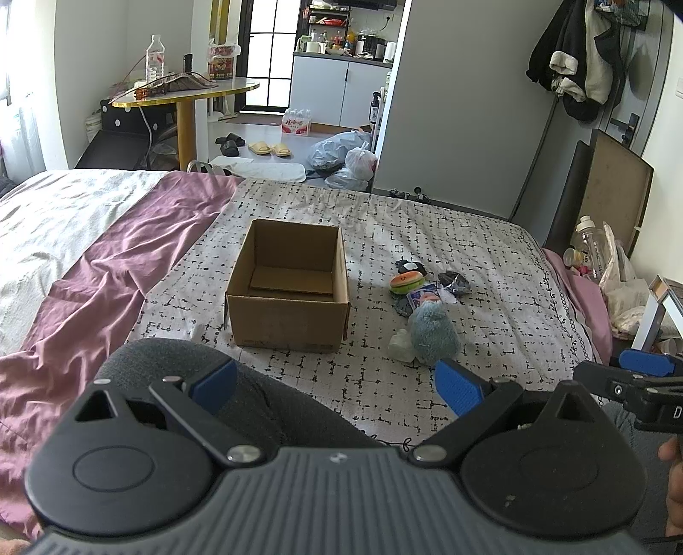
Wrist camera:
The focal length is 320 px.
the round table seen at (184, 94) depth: 72.6 centimetres
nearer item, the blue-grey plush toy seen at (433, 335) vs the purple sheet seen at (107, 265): The blue-grey plush toy
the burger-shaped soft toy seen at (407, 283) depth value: 50.9 centimetres
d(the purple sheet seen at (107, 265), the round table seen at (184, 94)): 56.8 centimetres
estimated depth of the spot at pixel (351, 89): 231.7 centimetres
